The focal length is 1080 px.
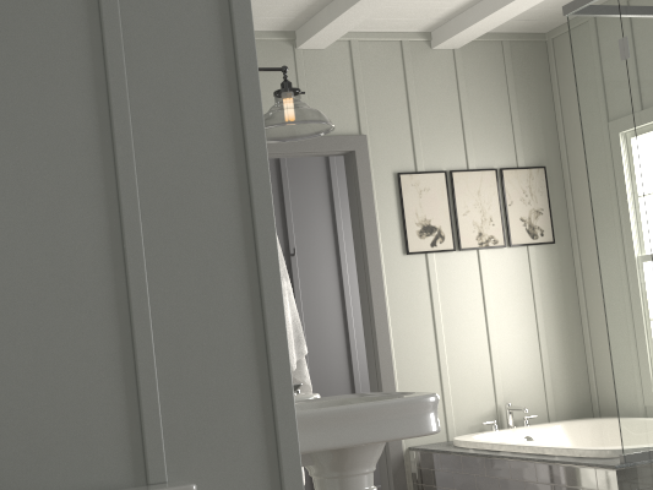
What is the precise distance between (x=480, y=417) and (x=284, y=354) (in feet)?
12.0

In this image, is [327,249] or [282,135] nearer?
[282,135]

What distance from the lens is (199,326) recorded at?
261 centimetres

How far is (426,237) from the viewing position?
6135 mm

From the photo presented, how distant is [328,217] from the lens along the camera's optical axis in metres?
7.38

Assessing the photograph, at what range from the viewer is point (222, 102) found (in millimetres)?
2710

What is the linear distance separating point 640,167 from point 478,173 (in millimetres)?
2085

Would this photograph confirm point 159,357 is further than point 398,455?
No

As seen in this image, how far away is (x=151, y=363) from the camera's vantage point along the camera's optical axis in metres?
2.53

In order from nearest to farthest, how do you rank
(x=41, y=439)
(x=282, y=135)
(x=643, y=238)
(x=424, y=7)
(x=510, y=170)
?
(x=41, y=439)
(x=282, y=135)
(x=643, y=238)
(x=424, y=7)
(x=510, y=170)

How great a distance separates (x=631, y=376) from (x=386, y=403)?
1.77 meters

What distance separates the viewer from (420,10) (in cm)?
589

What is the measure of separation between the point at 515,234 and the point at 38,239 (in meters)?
4.29

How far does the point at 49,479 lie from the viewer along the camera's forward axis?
7.90 ft

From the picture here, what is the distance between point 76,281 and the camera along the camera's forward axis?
250 centimetres

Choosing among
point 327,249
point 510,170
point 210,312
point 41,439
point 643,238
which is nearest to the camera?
point 41,439

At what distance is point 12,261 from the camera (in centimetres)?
244

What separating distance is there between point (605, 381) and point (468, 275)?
1.02m

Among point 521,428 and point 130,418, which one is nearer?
point 130,418

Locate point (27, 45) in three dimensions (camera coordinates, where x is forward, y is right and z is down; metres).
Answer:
(2.52, -0.70, -0.47)

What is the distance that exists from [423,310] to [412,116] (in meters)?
1.09

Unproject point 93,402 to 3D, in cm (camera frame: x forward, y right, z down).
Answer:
(247, -54, 37)

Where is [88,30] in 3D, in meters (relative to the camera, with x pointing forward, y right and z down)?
(2.59, -0.57, -0.52)
